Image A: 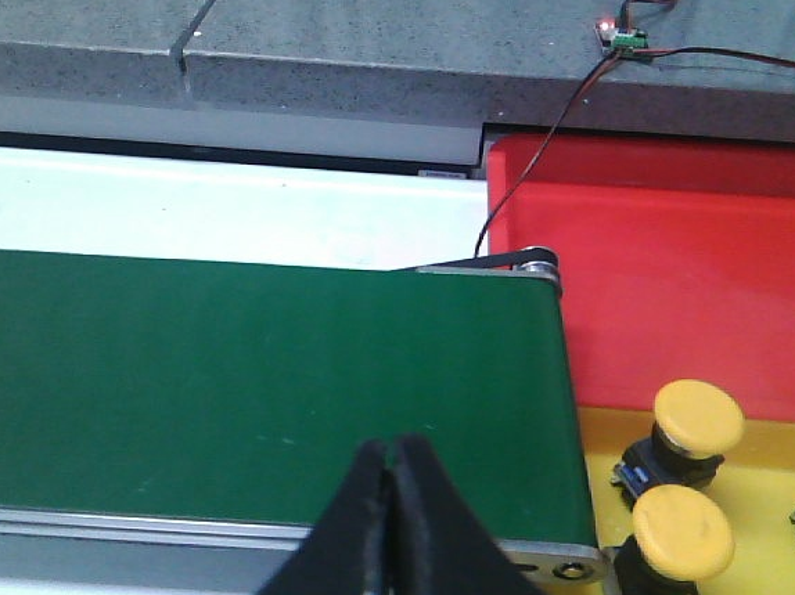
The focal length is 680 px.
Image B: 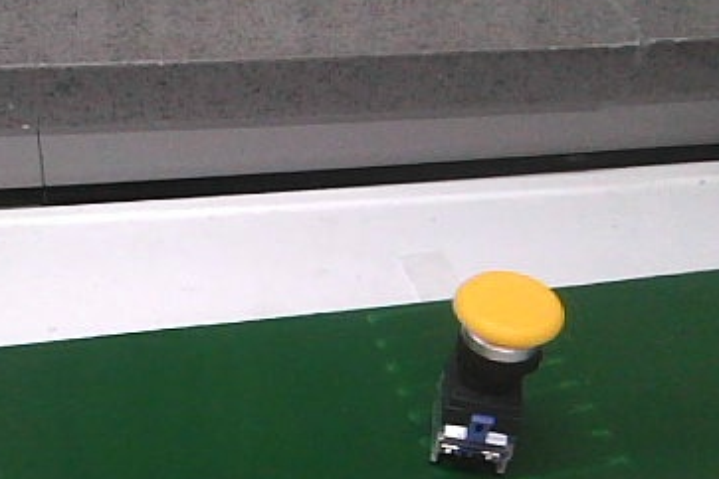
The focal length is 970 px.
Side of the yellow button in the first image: right.
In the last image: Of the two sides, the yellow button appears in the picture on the right.
